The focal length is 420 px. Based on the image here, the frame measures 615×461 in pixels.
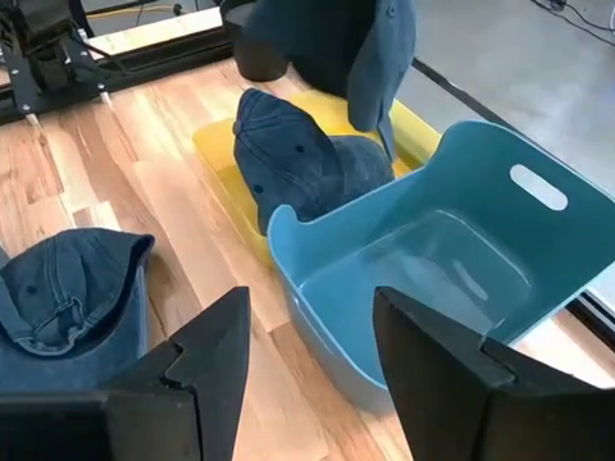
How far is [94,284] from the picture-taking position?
0.411 meters

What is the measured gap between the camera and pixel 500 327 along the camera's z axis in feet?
1.349

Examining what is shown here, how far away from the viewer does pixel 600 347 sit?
0.413 m

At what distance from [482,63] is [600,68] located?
2.157ft

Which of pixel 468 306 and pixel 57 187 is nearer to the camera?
pixel 468 306

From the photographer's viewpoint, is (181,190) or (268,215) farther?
(181,190)

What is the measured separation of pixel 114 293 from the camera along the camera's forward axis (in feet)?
1.304

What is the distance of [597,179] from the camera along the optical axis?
73.61 inches

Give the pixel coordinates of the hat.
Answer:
[355,45]

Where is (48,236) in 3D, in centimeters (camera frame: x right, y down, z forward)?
(-30.0, 0.7, 45.9)

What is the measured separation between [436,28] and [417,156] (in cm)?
256.4

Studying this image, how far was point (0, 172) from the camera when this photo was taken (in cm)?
51.8

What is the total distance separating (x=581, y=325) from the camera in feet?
1.398

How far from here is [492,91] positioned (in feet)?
7.440

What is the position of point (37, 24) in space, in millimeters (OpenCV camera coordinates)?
(-342, -261, 500)

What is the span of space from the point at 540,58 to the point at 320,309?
271.4cm

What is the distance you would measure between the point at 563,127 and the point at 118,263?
227.5cm

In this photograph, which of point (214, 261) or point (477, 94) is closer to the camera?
point (214, 261)
